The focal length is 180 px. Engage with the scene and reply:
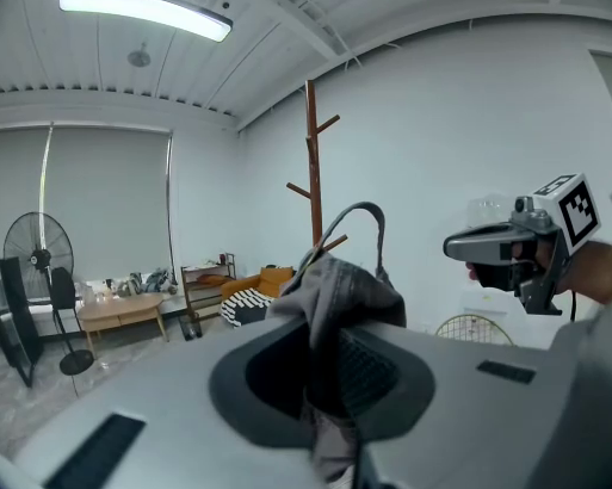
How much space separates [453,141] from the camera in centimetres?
77.7

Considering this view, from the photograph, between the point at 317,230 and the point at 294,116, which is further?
the point at 294,116

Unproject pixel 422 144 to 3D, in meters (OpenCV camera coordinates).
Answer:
(0.742, -0.621, 0.910)

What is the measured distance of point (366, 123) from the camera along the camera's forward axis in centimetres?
113.5

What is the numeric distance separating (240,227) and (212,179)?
2.383 feet

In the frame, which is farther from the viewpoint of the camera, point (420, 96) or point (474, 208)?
point (420, 96)

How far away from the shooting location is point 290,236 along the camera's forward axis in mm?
1829

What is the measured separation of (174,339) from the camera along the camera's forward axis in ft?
4.777

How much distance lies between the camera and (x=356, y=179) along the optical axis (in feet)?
4.157

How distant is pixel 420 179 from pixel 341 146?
67.6cm

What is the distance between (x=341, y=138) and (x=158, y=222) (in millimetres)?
2120

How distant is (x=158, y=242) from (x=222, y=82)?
1.887 metres

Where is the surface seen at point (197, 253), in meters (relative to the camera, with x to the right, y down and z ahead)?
(-1.313, 0.126, 2.014)

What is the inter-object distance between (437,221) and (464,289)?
43.5 cm

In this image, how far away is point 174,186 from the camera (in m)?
1.753

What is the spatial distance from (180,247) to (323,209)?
169.2cm

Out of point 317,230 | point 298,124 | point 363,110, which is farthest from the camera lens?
point 298,124

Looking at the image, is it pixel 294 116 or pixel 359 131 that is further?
pixel 294 116

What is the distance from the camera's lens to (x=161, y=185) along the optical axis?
169.4 cm

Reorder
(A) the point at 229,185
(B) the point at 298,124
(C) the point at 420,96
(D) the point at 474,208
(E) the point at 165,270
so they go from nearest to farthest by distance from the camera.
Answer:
(D) the point at 474,208
(C) the point at 420,96
(B) the point at 298,124
(E) the point at 165,270
(A) the point at 229,185

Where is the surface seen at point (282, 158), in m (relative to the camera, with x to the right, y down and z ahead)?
(-0.263, -0.927, 1.792)

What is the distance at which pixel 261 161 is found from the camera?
6.699 feet

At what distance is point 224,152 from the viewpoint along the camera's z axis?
2.115 meters
